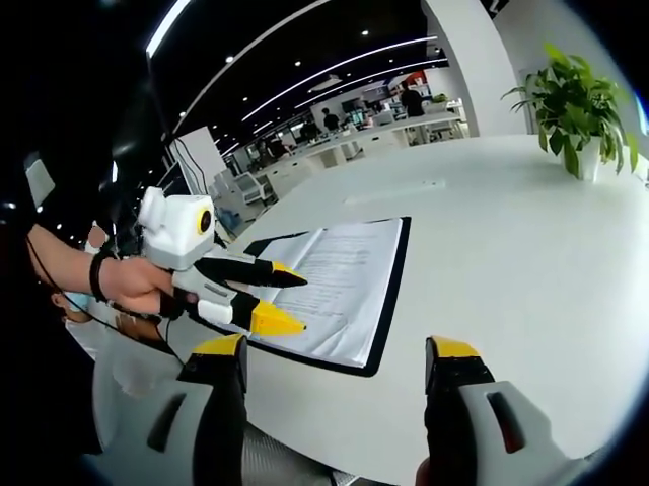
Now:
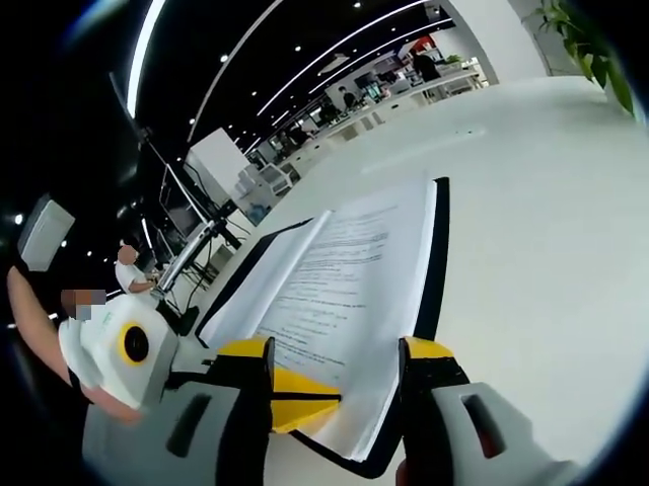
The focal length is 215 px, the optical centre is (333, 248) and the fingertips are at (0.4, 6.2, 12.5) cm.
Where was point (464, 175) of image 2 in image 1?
[426, 218]
